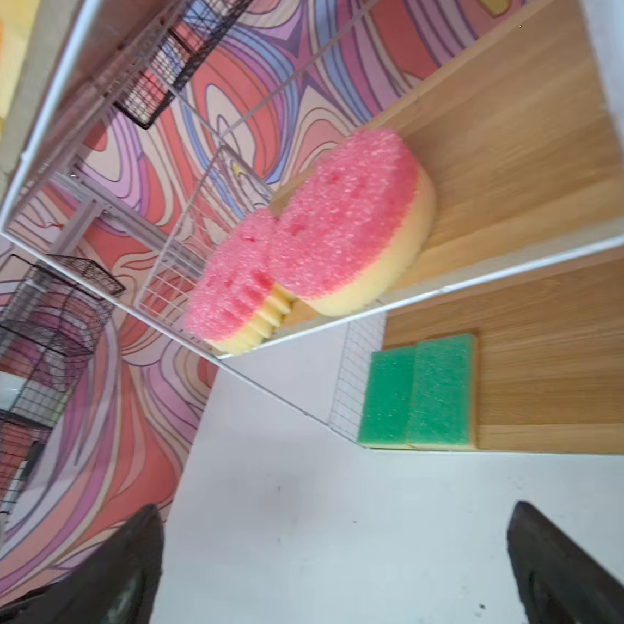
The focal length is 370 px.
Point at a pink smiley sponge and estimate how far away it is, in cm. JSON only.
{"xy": [356, 221], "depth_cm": 18.0}
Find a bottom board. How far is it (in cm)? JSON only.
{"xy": [570, 364], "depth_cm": 34.7}
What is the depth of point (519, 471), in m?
0.344
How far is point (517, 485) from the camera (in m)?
0.340
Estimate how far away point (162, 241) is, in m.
0.838
